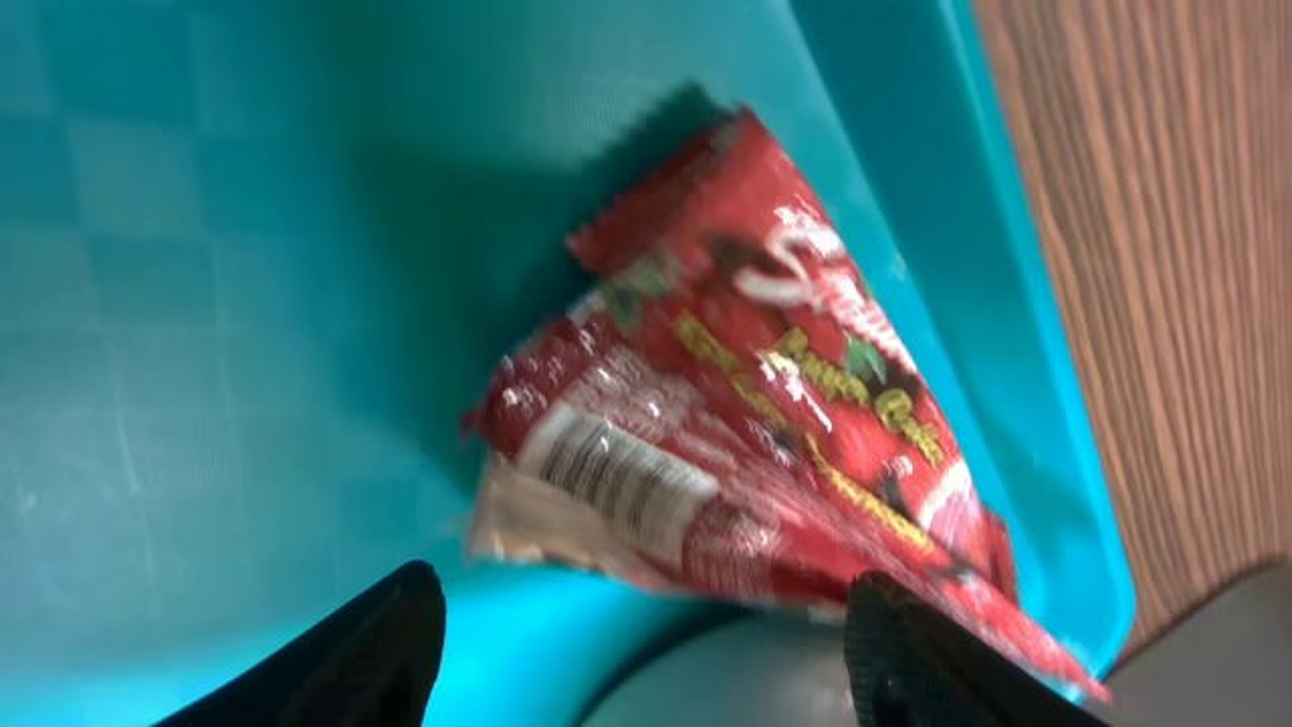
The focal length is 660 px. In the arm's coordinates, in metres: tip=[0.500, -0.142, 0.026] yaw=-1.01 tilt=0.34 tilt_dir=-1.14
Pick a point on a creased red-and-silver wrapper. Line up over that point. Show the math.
Creased red-and-silver wrapper: at (711, 423)
Where the gripper would land: (642, 597)
Error right in the image: about 0.010 m
Error up in the image: about 0.027 m
Image right, in the arm's axes = (cos(yaw), sin(yaw)) = (cos(-1.01), sin(-1.01)) = (0.532, -0.847)
Image up, in the arm's axes = (-sin(yaw), cos(yaw)) = (0.847, 0.532)
Move = error right * image right + error up * image up = 0.010 * (0.532, -0.847) + 0.027 * (0.847, 0.532) = (0.028, 0.006) m
New position = tip + move = (0.500, -0.142) + (0.028, 0.006) = (0.528, -0.136) m
Length of the move = sqrt(0.028^2 + 0.006^2) = 0.029 m
Lined up before the move (within 0.02 m)? 0.029 >= 0.02, so no
